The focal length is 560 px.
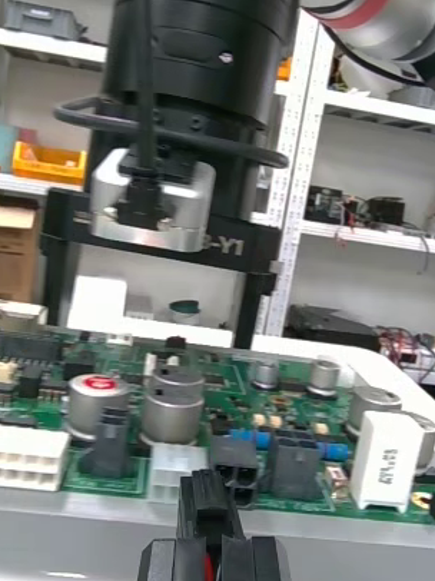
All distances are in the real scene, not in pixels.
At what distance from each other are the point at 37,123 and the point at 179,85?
2.647 metres

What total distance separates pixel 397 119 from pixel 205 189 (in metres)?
2.653

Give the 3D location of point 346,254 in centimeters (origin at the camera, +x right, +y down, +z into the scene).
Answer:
(66.8, -18.8, 289.0)

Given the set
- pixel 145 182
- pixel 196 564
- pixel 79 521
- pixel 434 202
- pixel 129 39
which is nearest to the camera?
pixel 196 564

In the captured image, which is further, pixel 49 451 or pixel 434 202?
pixel 434 202

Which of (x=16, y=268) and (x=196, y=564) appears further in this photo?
(x=16, y=268)

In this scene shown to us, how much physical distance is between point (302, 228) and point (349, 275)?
53.1 centimetres

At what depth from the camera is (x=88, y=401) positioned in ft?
0.565

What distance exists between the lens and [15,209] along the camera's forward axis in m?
2.509

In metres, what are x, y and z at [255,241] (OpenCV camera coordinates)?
(0.018, -0.024, 0.272)

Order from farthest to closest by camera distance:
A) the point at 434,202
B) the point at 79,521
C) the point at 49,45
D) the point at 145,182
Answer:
the point at 434,202
the point at 49,45
the point at 145,182
the point at 79,521

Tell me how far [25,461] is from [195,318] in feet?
8.702

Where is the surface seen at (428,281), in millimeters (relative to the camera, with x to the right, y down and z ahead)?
(1125, -50, 2969)

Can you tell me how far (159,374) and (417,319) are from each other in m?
3.034

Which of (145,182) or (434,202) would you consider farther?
(434,202)

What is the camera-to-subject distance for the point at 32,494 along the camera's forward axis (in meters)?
0.141

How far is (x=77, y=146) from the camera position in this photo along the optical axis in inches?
106.76

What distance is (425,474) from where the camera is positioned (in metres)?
0.185

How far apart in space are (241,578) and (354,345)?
8.858 ft

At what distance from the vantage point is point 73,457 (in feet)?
0.545

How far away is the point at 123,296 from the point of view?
2.596 meters

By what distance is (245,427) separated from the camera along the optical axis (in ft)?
0.666

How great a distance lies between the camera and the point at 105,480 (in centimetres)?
15.5
